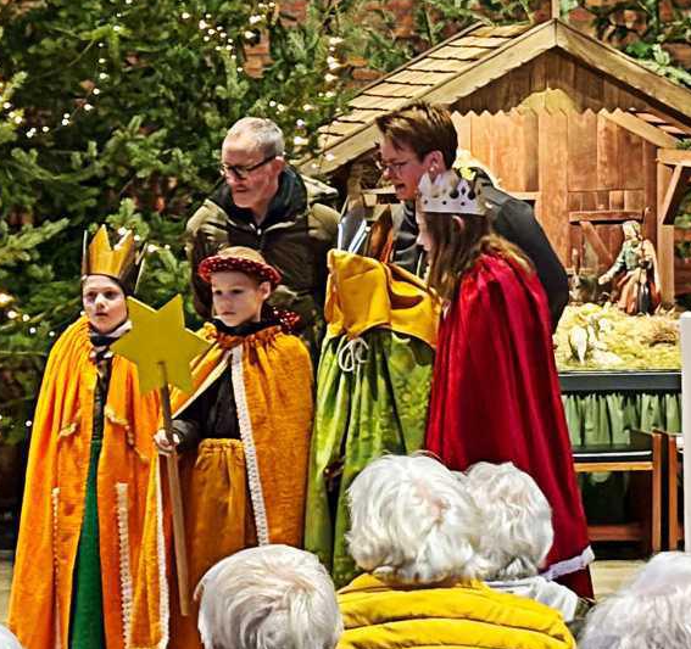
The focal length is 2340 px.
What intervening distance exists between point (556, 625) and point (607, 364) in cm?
656

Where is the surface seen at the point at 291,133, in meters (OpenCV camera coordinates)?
(-0.25, -0.89, 10.86)

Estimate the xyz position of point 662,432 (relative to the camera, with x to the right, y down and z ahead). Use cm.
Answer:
(138, 47, 1019)

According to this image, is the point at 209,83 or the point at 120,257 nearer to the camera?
the point at 120,257

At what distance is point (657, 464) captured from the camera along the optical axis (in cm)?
1023

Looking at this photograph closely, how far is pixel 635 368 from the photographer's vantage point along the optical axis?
10.5 metres

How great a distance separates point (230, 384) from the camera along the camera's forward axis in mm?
5716

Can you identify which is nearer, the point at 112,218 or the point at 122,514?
the point at 122,514

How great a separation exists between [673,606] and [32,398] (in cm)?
814

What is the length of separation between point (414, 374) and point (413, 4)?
7.36m

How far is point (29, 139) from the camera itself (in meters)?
10.6

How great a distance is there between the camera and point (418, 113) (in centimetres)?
545

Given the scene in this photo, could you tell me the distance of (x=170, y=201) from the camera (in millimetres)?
11398

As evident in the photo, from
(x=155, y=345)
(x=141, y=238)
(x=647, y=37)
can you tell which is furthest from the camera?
(x=647, y=37)

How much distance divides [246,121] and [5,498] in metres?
6.27

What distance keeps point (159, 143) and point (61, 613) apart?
4.87 m

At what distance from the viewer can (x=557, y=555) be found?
5.66 metres

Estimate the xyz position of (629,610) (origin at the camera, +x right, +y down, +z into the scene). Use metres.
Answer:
(0.32, 0.32, 2.64)

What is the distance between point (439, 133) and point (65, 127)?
18.1 ft

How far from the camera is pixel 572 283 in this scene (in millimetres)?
11312

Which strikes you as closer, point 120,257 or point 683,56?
point 120,257

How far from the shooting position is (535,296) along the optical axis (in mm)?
5644

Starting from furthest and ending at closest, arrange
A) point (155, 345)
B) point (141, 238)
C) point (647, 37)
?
point (647, 37) > point (141, 238) > point (155, 345)
